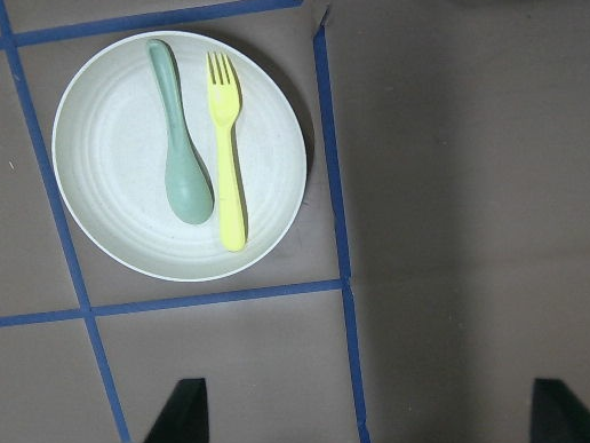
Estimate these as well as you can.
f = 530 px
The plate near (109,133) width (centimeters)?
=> To fit around the plate near (109,133), the fingers should spread 20.3 cm.
